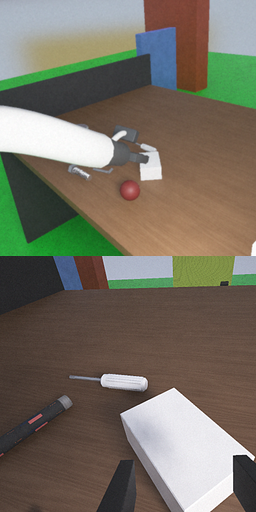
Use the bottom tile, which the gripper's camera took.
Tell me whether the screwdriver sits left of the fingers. Yes.
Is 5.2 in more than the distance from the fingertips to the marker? No.
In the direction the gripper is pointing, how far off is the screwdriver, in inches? 6.9 in.
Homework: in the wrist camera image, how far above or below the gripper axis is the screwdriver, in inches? Up 1.1 in.
